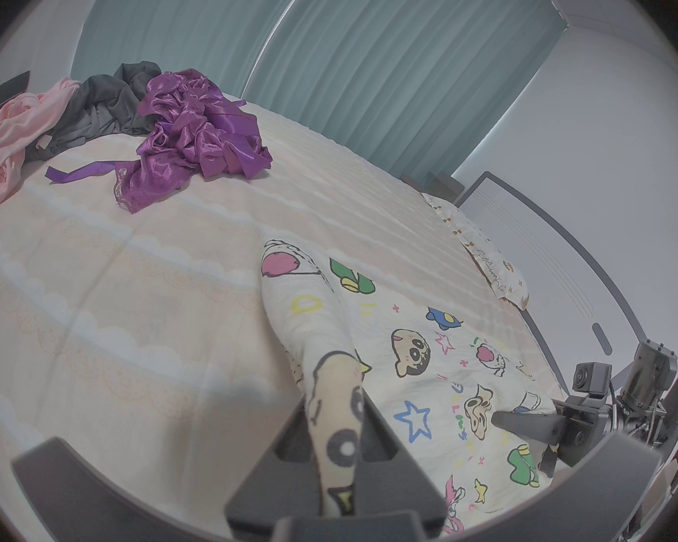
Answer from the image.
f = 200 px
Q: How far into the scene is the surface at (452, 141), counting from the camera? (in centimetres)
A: 133.0 centimetres
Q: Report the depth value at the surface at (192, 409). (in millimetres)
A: 74 millimetres
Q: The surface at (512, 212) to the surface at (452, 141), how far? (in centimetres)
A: 77.9 centimetres
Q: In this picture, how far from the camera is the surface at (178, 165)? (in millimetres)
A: 170 millimetres
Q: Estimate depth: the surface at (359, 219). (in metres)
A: 0.352 metres
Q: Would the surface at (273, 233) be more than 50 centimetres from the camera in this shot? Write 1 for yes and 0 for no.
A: 0
